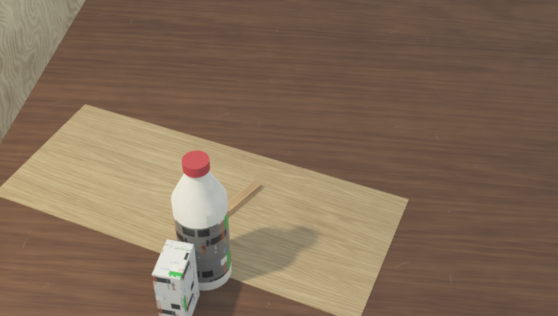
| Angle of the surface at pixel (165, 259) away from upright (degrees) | 90 |
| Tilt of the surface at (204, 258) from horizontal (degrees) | 90 |
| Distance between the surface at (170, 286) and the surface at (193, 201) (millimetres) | 96 |
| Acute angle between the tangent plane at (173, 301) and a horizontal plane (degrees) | 90 |
